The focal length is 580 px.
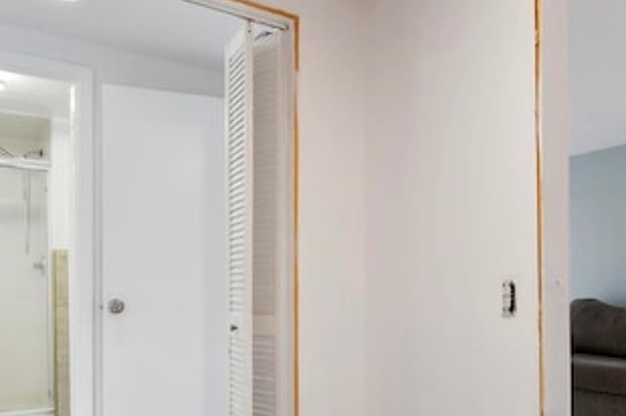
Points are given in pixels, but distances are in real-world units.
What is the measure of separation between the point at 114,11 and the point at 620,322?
4.12 meters

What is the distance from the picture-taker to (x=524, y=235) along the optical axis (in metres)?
1.74

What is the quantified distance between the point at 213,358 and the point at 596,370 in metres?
2.65

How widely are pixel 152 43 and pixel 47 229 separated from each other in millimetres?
2302

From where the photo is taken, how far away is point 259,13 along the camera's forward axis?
8.31ft

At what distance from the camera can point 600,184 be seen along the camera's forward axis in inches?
208

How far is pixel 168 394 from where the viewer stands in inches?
131

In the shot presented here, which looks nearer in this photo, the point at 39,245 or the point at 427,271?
the point at 427,271

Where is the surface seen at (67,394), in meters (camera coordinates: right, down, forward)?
(-1.83, 1.46, 4.79)

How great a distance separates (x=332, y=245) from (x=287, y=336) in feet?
1.41

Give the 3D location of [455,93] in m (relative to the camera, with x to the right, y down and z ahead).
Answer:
(0.53, -0.41, 2.10)

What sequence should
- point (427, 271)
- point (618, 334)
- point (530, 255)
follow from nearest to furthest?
point (530, 255) < point (427, 271) < point (618, 334)

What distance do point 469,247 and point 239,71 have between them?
4.24ft

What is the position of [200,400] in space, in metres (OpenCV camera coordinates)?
(-0.61, 1.10, 3.37)

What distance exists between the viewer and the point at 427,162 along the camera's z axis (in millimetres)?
2233

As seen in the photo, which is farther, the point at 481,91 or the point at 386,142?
the point at 386,142

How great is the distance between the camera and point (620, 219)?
16.5 ft

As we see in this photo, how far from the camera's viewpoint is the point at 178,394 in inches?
132

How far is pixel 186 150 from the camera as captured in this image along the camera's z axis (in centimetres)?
357

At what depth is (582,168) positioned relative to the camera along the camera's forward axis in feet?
18.0

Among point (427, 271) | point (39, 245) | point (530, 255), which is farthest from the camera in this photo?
point (39, 245)

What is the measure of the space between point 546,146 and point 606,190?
13.4 feet

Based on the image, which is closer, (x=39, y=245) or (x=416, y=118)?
(x=416, y=118)
